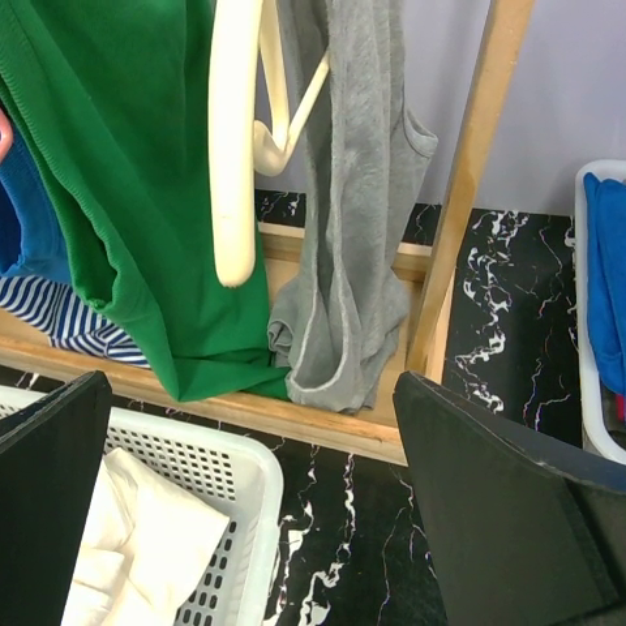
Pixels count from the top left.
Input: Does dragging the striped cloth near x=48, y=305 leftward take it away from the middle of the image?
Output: Yes
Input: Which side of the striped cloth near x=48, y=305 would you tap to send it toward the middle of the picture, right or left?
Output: Left
